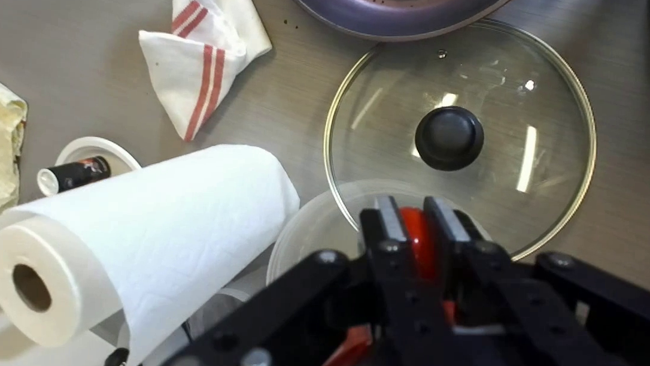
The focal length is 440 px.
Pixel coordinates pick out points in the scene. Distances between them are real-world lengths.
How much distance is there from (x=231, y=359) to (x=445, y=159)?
0.324 metres

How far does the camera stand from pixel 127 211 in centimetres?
34.5

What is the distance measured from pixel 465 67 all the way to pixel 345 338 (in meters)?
0.380

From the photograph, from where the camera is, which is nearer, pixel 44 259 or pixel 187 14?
pixel 44 259

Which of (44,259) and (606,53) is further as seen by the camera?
(606,53)

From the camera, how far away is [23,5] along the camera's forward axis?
2.257ft

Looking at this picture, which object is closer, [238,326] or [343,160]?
[238,326]

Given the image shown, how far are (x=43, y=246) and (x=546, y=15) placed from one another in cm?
45.4

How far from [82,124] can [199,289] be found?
460 mm

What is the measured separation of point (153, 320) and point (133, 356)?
0.034 m

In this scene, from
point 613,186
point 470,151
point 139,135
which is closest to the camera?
point 470,151

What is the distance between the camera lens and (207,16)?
503 millimetres

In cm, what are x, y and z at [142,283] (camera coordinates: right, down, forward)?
(-13.4, 7.4, 32.6)

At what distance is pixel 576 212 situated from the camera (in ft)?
1.433

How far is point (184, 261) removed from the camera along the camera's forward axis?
1.193 feet

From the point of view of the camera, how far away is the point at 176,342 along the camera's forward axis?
0.524 meters

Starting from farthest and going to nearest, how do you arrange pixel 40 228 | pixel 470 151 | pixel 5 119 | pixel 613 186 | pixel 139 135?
pixel 5 119 > pixel 139 135 > pixel 613 186 > pixel 470 151 > pixel 40 228

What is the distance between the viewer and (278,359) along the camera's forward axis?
0.299ft

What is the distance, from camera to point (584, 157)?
1.371ft

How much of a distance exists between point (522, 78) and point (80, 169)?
1.989ft

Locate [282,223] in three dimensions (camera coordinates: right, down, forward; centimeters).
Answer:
(-5.0, 4.7, 51.4)

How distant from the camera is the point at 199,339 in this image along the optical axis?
3.56 inches

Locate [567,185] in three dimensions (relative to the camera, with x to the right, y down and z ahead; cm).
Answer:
(23.9, 0.2, 43.3)
